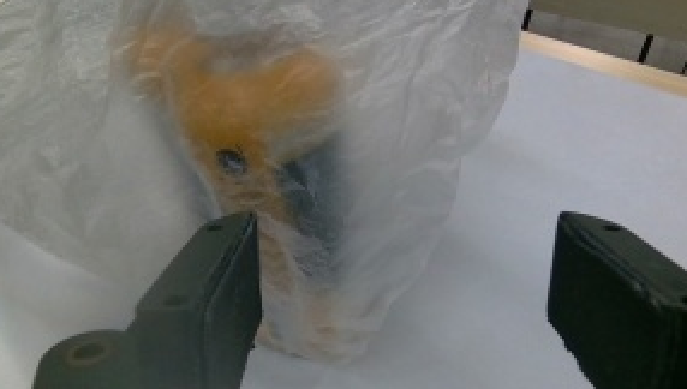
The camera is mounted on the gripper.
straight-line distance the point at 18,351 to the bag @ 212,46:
0.21 m.
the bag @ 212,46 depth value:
0.17 m.
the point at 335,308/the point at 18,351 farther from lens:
The point at 18,351.
